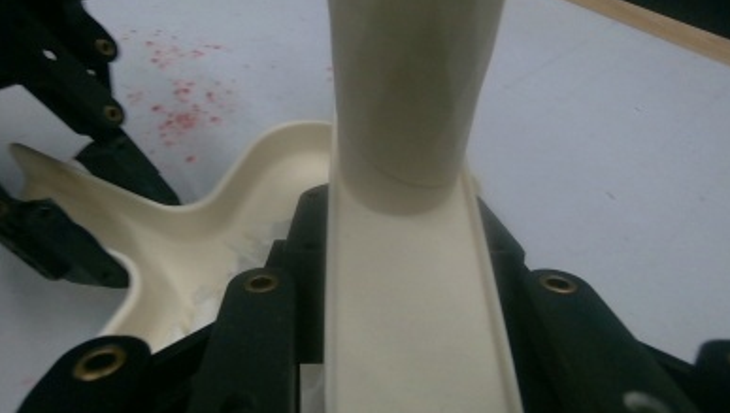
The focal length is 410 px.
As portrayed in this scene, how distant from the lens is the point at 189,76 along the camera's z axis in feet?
0.83

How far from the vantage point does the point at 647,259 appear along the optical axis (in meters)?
0.18

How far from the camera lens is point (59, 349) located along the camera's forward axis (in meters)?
0.14

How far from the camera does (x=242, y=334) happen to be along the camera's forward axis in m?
0.06

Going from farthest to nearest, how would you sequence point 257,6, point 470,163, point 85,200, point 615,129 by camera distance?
point 257,6 > point 615,129 > point 470,163 > point 85,200

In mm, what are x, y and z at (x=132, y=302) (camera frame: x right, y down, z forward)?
(-78, 32, 135)

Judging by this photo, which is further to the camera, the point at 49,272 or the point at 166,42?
the point at 166,42

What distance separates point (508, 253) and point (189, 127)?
0.19 m

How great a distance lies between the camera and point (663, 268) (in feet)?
0.59

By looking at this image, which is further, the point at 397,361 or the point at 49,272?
the point at 49,272

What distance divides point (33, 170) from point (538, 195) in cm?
21.7

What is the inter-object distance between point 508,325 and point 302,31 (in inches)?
10.86

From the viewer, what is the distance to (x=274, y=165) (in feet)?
0.61

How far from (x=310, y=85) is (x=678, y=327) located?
0.22m

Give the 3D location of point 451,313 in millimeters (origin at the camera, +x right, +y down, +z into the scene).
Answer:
(15, 19, 71)

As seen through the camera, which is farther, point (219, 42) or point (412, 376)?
point (219, 42)

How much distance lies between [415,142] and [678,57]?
326 mm

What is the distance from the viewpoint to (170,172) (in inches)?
7.85

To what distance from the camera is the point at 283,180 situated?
0.19 m

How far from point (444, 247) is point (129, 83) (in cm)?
24.1

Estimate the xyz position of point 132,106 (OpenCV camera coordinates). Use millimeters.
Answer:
(-133, -57, 230)

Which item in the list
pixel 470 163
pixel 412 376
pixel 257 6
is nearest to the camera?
pixel 412 376

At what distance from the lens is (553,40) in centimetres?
30.7
